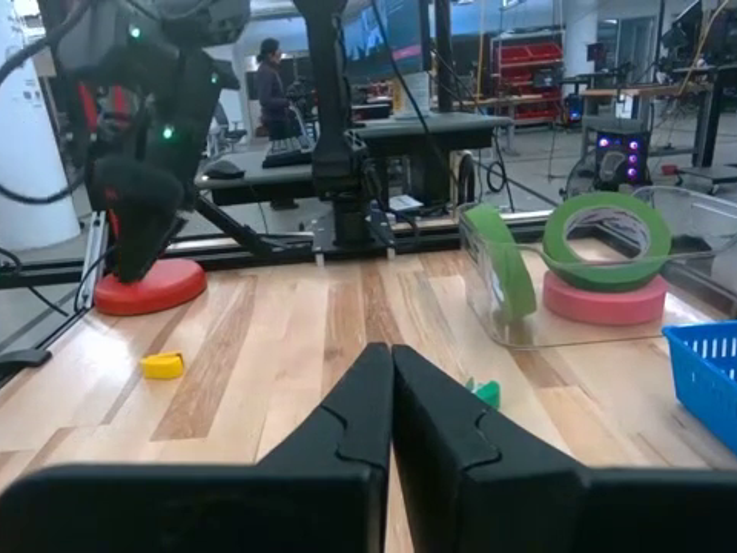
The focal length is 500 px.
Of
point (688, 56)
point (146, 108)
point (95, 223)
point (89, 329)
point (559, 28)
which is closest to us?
point (146, 108)

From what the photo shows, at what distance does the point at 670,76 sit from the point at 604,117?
1.833ft

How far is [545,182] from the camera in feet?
12.346

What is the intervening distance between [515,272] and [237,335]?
29.9 cm

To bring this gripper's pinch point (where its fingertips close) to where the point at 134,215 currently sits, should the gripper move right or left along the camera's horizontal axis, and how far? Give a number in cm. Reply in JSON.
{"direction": "left", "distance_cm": 19.9}

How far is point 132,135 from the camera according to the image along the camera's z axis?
0.413 meters

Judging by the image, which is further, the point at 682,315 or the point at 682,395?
the point at 682,315

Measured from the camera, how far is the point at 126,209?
1.310 feet

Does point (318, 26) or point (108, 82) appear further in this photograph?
point (318, 26)

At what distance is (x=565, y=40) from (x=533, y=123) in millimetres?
699

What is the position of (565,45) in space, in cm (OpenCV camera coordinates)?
(165.1, -194.2, 425.8)

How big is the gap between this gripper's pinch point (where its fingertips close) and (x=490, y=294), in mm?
420

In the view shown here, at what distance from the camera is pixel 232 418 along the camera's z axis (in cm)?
40.3

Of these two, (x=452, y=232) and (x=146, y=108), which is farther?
(x=452, y=232)

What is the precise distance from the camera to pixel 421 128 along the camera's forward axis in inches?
45.26

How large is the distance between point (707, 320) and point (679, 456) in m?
0.221

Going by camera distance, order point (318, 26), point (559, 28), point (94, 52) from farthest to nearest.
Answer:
1. point (559, 28)
2. point (318, 26)
3. point (94, 52)

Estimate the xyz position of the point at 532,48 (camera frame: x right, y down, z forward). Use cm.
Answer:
(138.0, -193.3, 428.7)

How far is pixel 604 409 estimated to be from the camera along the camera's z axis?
38.4 centimetres

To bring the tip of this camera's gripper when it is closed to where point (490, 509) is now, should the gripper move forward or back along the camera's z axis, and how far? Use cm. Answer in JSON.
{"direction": "back", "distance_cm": 5.8}

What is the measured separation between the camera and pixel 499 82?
4.312m

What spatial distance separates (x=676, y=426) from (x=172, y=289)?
553mm

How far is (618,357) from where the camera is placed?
450mm

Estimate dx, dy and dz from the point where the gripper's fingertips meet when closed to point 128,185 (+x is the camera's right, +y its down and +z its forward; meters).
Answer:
(-0.183, -0.087, 0.251)

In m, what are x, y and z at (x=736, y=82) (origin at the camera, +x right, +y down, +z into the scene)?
(2.717, -1.439, 3.797)

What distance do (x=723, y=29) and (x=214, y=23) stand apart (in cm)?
441.8

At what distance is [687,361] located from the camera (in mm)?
352
